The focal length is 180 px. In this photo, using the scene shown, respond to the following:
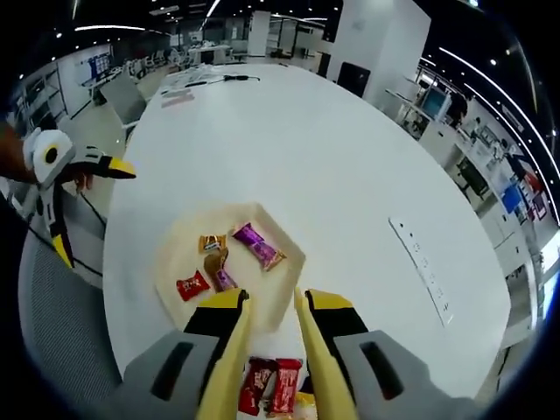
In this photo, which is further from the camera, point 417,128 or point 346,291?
point 417,128

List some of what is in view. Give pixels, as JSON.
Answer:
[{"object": "red-wrapped snacks", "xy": [284, 386]}]

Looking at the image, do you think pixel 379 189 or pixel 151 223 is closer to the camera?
pixel 151 223

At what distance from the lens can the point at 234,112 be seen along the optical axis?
1.806 feet

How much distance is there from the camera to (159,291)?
0.189 metres

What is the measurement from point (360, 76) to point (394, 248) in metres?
2.671

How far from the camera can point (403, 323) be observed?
8.72 inches

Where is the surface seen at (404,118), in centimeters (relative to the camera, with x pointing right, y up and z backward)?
(222.6, 161.9, -238.4)

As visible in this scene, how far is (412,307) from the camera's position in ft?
0.782

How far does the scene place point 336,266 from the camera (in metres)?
0.280

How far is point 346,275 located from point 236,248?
17.9 centimetres

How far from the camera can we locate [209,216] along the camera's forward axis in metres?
0.287

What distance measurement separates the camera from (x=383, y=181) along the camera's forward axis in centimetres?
43.3

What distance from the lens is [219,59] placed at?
375.1cm

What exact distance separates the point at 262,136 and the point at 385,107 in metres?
2.862

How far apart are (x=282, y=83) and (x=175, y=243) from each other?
0.981 meters

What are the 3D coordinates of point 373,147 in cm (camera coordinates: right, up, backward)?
(32.1, 21.3, -53.8)
